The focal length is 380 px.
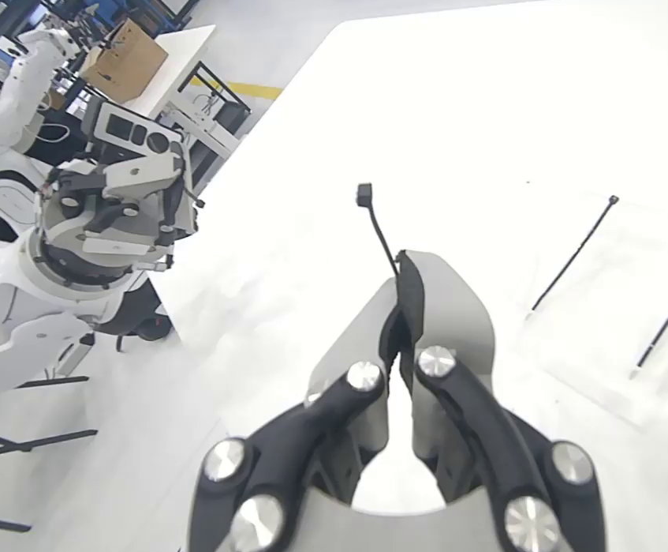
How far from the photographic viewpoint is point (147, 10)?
450.2 centimetres

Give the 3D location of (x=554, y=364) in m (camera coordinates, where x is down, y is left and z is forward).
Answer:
(0.060, -0.152, 0.215)

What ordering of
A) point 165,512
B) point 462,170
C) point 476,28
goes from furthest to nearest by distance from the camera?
point 165,512
point 476,28
point 462,170

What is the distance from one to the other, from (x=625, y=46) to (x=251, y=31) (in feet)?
11.368

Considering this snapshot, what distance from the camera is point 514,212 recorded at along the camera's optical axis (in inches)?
11.16

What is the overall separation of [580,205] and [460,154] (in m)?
0.139

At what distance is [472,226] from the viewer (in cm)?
30.5

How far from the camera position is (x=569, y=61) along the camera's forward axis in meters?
0.308

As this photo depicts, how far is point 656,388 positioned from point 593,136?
0.208m

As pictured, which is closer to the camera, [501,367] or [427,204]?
[501,367]

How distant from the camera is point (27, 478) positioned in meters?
2.396

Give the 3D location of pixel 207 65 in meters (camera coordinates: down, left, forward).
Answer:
(-1.823, 1.025, 3.405)

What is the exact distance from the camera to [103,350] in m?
2.499

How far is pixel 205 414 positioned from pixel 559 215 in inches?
67.75

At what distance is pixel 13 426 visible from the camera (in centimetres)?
282.1

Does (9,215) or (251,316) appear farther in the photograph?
(9,215)

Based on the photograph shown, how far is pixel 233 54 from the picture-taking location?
3.122 m

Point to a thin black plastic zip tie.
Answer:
(375, 223)
